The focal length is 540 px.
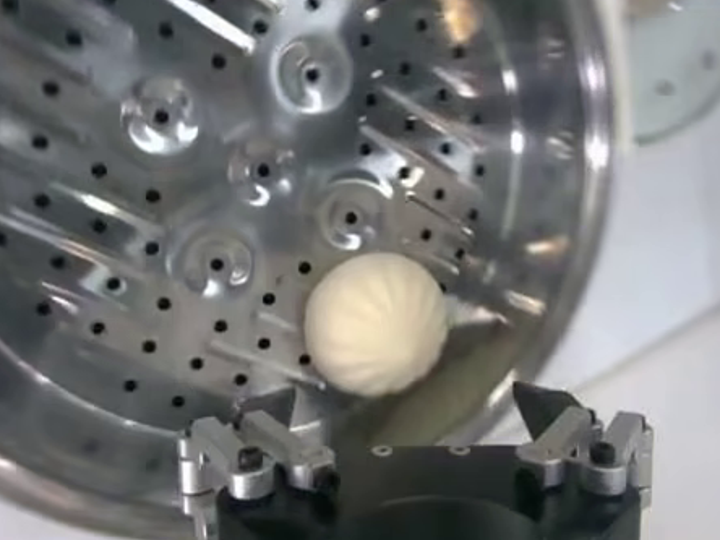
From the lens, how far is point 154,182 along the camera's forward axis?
0.821 feet

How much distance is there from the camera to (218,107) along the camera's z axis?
24.9cm

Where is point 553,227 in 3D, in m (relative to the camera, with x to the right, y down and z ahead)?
(0.101, -0.022, 0.273)

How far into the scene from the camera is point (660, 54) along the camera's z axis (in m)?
0.475

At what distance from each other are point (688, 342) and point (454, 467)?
52.6 centimetres

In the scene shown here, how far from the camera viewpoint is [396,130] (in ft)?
0.904

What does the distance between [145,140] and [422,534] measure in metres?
0.202

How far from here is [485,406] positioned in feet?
0.875

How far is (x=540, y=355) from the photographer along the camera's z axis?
26.8 cm

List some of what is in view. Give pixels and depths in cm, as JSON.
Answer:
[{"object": "bun", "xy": [375, 326], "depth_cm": 24.9}]

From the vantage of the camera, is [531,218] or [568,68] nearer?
[568,68]

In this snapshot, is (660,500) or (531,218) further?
(660,500)

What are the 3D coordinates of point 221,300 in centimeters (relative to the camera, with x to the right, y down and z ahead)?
(-7.0, 1.5, 27.3)

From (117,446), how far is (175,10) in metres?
0.197

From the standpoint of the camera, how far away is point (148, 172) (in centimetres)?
24.8

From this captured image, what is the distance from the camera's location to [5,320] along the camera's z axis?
242mm

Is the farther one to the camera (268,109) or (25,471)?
(268,109)

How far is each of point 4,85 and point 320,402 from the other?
0.687 feet
